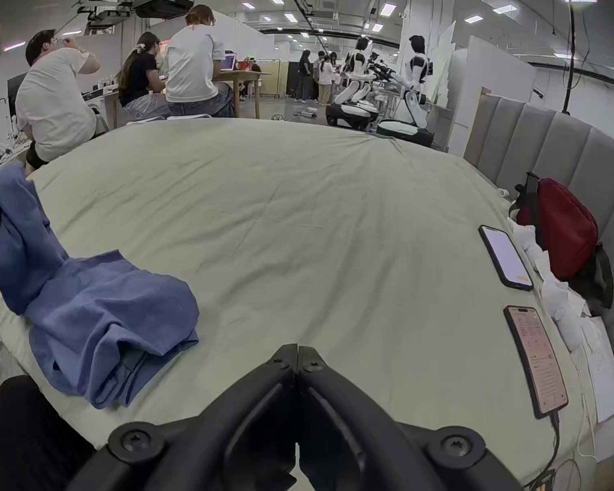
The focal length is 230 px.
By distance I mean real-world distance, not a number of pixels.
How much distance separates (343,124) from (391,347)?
3.696 meters

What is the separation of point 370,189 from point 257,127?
1.971 feet

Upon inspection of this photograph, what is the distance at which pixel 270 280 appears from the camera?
0.247 m

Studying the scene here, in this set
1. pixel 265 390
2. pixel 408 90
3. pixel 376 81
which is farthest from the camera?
pixel 376 81

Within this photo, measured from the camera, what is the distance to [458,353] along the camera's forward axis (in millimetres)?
192

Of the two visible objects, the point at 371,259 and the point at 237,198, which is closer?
the point at 371,259

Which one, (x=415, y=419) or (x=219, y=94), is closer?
(x=415, y=419)

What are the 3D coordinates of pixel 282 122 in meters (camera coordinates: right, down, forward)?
(-0.110, -0.557, 0.948)

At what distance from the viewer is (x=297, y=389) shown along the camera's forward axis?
0.082m

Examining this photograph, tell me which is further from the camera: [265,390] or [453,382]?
[453,382]

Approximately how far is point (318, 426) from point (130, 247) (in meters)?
0.315

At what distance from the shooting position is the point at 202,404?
139mm

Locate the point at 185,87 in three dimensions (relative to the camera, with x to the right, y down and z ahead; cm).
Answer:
(-75.4, -99.4, 110.0)

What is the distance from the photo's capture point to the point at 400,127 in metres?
2.413

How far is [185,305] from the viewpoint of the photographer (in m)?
0.177

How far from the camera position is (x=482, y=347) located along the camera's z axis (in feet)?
0.643

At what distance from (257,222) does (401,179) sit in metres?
0.383

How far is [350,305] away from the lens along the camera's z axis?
0.761ft

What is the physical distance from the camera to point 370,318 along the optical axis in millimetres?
221

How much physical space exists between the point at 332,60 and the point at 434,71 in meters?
3.629

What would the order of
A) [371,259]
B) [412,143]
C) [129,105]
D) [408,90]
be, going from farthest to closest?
[408,90] > [129,105] > [412,143] > [371,259]

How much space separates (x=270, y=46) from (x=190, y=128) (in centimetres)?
718.9

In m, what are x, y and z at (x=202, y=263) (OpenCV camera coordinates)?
(-0.122, 0.021, 0.253)
